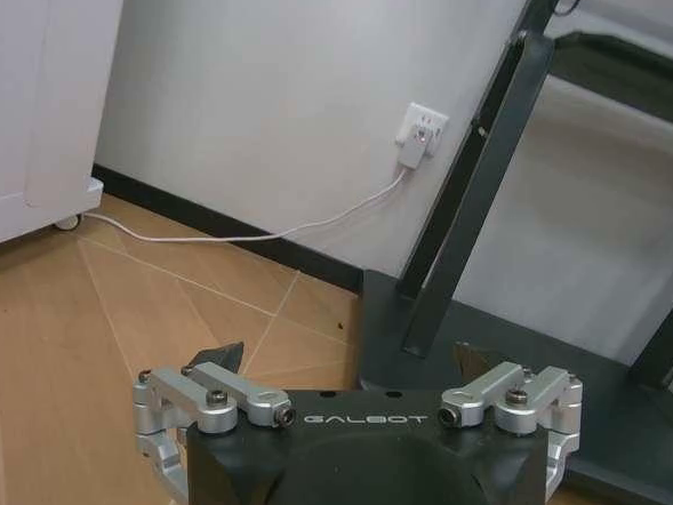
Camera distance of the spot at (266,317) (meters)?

Roughly 0.806 meters.

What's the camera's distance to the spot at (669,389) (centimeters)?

94.4 centimeters or so.

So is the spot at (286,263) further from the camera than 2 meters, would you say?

no

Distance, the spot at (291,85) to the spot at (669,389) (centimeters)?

roughly 101.0 centimeters

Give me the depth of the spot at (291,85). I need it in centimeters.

91.2 centimeters, roughly.

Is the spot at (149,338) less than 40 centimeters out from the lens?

no

